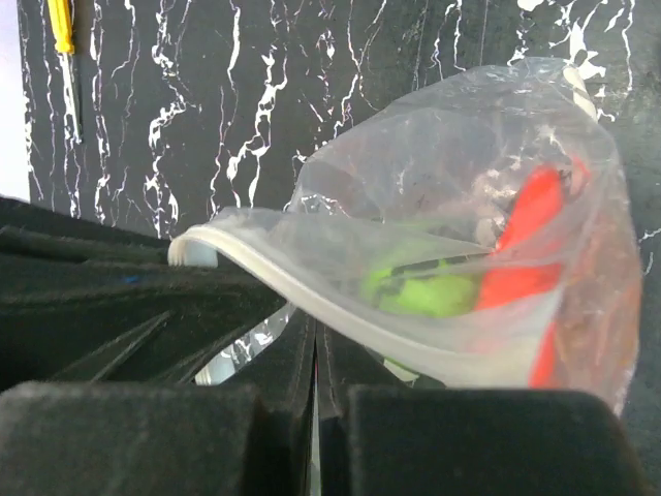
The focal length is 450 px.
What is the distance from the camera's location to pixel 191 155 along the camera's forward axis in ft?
1.370

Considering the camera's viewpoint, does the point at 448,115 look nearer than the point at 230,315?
No

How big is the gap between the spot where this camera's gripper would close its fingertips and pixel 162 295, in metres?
0.052

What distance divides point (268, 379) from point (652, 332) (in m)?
0.263

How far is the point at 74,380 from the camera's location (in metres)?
0.114

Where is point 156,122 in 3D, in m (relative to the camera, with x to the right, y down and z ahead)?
(-0.171, -0.123, 0.435)

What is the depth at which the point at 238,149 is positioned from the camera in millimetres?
388

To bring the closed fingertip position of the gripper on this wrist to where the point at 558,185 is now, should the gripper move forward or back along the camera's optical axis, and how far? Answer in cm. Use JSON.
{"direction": "forward", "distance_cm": 9.5}

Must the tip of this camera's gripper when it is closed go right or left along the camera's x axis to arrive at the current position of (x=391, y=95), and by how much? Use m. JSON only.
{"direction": "right", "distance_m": 0.047}

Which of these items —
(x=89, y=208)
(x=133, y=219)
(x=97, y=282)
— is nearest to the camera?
(x=97, y=282)

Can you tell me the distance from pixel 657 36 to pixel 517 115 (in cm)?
7.4

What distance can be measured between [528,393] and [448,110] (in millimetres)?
273

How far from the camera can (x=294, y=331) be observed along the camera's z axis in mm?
113

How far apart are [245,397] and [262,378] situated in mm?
50

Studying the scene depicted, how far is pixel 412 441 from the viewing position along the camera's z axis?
3.1 centimetres

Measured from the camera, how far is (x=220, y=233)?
12.5 cm

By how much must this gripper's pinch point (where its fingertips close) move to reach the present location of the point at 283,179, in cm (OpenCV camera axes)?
(-3.4, -7.7, 21.9)

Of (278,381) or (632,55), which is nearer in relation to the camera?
(278,381)

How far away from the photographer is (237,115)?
38.2 cm

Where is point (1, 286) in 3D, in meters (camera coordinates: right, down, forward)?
(-0.068, 0.008, 0.091)

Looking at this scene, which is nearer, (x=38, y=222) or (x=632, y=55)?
(x=38, y=222)

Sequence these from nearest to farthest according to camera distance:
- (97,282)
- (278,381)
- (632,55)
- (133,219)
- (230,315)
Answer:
(278,381) < (97,282) < (230,315) < (632,55) < (133,219)

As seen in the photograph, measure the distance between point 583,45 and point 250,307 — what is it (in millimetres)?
240

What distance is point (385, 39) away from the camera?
0.307 m

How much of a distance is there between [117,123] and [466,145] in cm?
36.9

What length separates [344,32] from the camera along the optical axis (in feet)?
1.053

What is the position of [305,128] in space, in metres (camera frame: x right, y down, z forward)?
(-0.020, -0.093, 0.351)
